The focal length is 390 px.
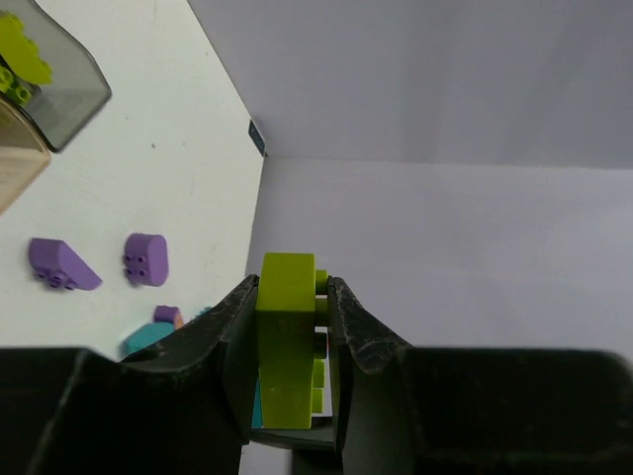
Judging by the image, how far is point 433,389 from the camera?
1.25 inches

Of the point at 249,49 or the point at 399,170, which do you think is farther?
the point at 399,170

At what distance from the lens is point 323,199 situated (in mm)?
908

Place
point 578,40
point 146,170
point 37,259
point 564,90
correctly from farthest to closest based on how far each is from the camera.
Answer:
point 564,90, point 578,40, point 146,170, point 37,259

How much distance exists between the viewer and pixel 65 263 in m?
0.325

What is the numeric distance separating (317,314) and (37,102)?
0.993ft

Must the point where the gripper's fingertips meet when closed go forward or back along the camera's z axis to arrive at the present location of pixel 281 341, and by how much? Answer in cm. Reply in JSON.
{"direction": "back", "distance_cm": 2.0}

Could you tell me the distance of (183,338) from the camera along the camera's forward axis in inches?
3.35

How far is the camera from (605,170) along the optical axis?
804 millimetres

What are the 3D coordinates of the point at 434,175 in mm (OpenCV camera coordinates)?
(283, -148, 874)

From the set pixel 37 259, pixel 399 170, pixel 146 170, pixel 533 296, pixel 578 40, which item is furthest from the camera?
pixel 399 170

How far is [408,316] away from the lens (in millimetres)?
806

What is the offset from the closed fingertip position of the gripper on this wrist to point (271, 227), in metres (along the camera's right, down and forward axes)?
(-0.082, -0.050, 0.760)

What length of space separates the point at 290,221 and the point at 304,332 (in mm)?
785

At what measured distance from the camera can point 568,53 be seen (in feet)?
1.758

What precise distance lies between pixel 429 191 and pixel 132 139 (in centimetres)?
63.5

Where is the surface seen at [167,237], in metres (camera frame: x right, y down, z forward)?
(-0.193, -0.006, 0.529)

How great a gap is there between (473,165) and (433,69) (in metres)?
0.327

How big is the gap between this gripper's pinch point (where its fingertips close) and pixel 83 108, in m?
0.256

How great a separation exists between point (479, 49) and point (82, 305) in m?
0.603

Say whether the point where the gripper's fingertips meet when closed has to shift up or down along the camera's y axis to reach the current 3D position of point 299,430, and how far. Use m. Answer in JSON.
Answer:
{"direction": "down", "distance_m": 0.097}

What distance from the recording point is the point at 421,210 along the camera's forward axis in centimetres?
85.9

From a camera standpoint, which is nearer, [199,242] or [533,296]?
[199,242]

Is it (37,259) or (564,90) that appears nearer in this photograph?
(37,259)

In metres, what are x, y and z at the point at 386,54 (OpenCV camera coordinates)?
(0.117, -0.283, 0.586)

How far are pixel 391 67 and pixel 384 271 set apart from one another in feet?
1.349

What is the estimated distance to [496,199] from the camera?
0.833 meters
